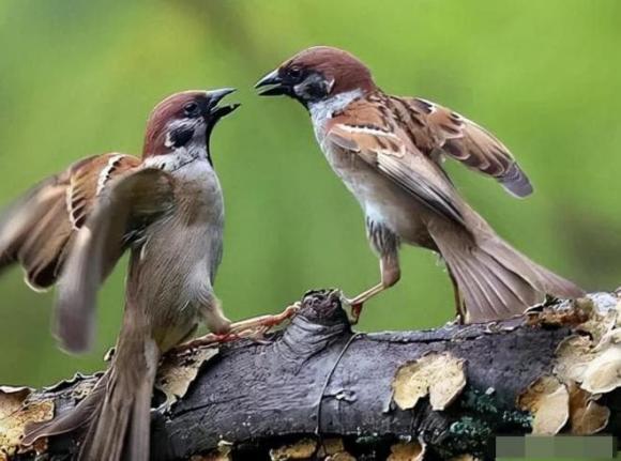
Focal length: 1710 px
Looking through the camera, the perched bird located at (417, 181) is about 22.7 inches away.
